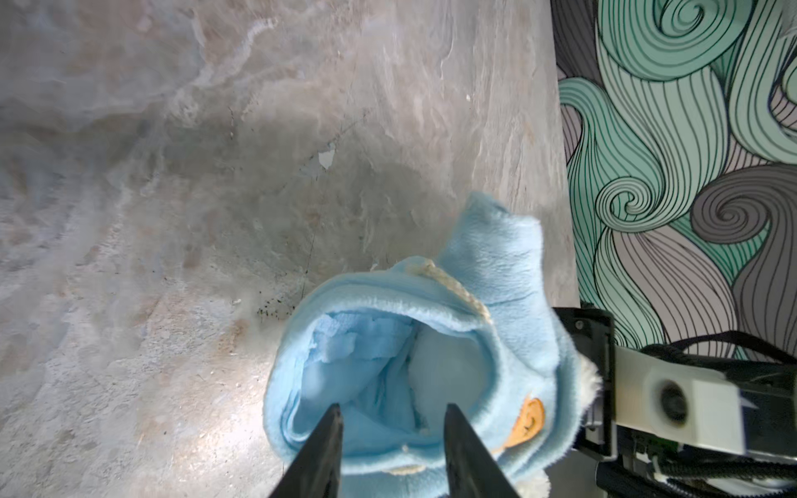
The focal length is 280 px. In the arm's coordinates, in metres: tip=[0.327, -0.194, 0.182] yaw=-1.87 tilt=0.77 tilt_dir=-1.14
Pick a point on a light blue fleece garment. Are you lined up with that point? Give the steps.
Light blue fleece garment: at (532, 369)
Spot straight below the gripper: (266, 325)
Offset right in the image ≈ 0.087 m
Offset up in the image ≈ -0.003 m
Image right, in the arm's axes = (cos(yaw), sin(yaw)) = (cos(-1.87), sin(-1.87)) = (-0.295, -0.956)
Image up, in the arm's axes = (-sin(yaw), cos(yaw)) = (0.956, -0.295)
Move = offset right × image right + offset up × image up = 0.087 × (-0.295, -0.956) + (-0.003) × (0.956, -0.295) = (-0.029, -0.082) m
Goal = tip + move = (0.327, -0.194) + (-0.029, -0.082) = (0.298, -0.276) m
Length of the move = √((-0.029)² + (-0.082)²) = 0.087 m
Lined up (within 0.02 m)? 0.087 ≥ 0.02, so no
